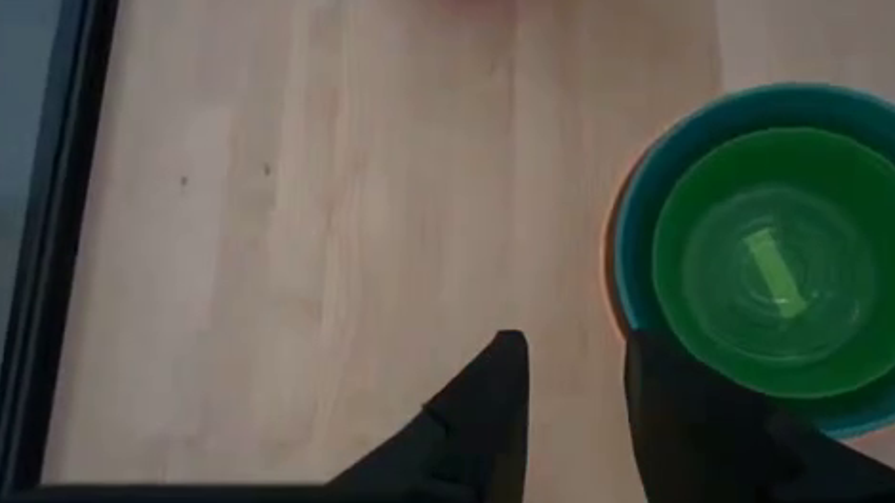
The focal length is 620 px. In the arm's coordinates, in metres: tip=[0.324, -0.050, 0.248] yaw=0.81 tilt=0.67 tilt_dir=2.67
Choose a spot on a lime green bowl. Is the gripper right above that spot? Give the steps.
Lime green bowl: at (798, 258)
Where the gripper would land: (647, 411)
Offset right in the image ≈ 0.079 m
Offset up in the image ≈ 0.070 m
Image right, in the arm's axes = (cos(yaw), sin(yaw)) = (cos(0.81), sin(0.81)) = (0.689, 0.724)
Image up, in the arm's axes = (-sin(yaw), cos(yaw)) = (-0.724, 0.689)
Move = offset right · image right + offset up · image up = 0.079 · (0.689, 0.724) + 0.070 · (-0.724, 0.689) = (0.004, 0.105) m
Target = tip + move = (0.324, -0.050) + (0.004, 0.105) = (0.328, 0.055) m
Length of the move = √(0.004² + 0.105²) = 0.105 m
Lined up (within 0.02 m)? 0.105 ≥ 0.02, so no
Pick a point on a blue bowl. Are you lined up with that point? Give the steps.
Blue bowl: at (840, 111)
Where the gripper would land: (647, 411)
Offset right in the image ≈ 0.096 m
Offset up in the image ≈ 0.123 m
Image right, in the arm's axes = (cos(yaw), sin(yaw)) = (cos(0.81), sin(0.81)) = (0.689, 0.724)
Image up, in the arm's axes = (-sin(yaw), cos(yaw)) = (-0.724, 0.689)
Move = offset right · image right + offset up · image up = 0.096 · (0.689, 0.724) + 0.123 · (-0.724, 0.689) = (-0.023, 0.154) m
Target = tip + move = (0.324, -0.050) + (-0.023, 0.154) = (0.301, 0.104) m
Length of the move = √((-0.023)² + 0.154²) = 0.156 m
Lined up (within 0.02 m)? 0.156 ≥ 0.02, so no
